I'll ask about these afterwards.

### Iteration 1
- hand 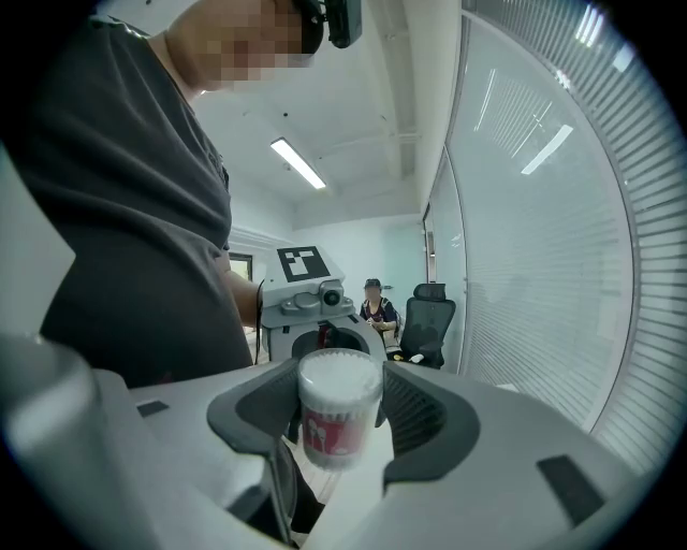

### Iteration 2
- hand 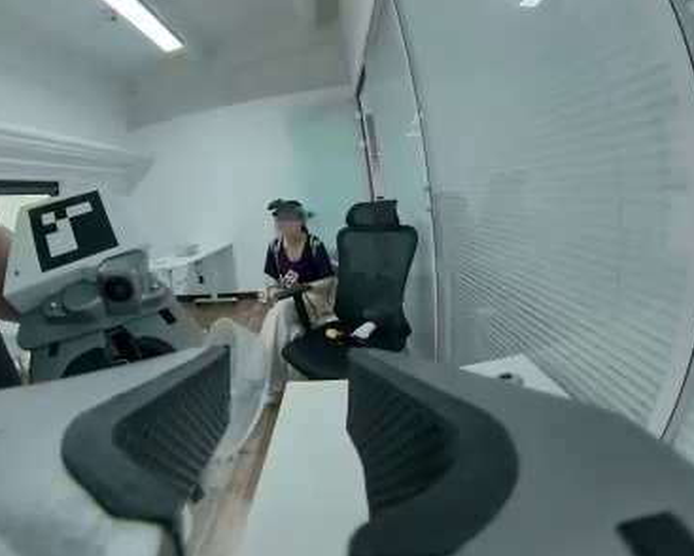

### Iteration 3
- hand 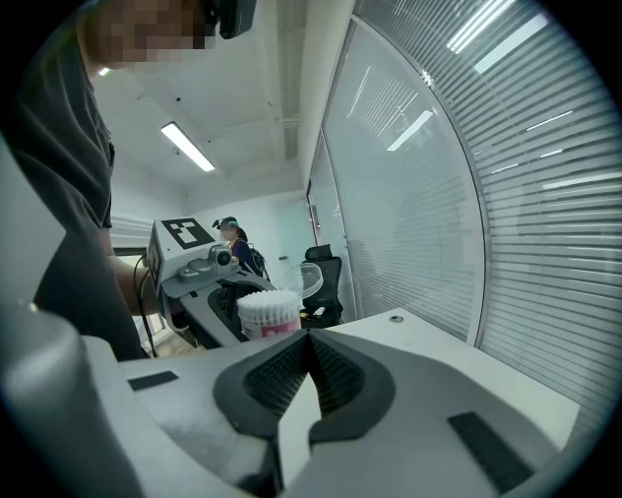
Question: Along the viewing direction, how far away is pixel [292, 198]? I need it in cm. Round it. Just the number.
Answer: 334

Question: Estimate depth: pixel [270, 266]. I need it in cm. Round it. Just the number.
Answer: 322

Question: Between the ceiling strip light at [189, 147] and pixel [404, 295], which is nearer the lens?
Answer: pixel [404, 295]

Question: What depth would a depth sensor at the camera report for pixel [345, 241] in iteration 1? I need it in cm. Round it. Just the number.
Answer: 352

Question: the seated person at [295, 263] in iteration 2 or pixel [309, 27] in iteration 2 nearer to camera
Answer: seated person at [295, 263] in iteration 2

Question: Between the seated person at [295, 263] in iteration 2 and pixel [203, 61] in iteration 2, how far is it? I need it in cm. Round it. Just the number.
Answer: 307

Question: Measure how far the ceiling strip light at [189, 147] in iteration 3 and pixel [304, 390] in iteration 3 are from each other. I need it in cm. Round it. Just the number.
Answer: 269

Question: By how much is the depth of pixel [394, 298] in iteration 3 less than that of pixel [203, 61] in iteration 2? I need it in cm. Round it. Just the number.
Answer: 186

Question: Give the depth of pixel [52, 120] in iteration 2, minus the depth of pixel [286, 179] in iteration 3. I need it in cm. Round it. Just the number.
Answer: -173

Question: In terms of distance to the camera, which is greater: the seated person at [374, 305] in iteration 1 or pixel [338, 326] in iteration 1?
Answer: seated person at [374, 305] in iteration 1

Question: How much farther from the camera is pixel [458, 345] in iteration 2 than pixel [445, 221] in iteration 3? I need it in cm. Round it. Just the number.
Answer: 84

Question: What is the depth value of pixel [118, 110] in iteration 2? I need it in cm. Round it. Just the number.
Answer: 253

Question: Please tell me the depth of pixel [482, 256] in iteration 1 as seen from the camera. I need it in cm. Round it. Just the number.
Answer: 81

